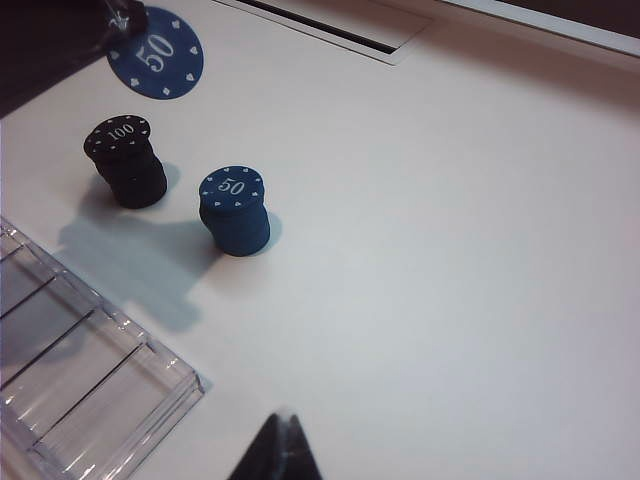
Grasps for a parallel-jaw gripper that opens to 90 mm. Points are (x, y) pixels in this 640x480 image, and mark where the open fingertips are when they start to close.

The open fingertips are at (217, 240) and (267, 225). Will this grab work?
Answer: No

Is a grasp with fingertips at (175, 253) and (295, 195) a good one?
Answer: Yes

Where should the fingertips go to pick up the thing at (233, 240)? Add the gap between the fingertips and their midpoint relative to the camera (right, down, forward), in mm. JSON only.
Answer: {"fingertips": [[188, 233], [285, 209]], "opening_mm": 64, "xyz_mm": [-57, -11, 296]}

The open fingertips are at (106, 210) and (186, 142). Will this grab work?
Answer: Yes

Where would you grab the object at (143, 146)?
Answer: [[84, 185], [177, 152]]

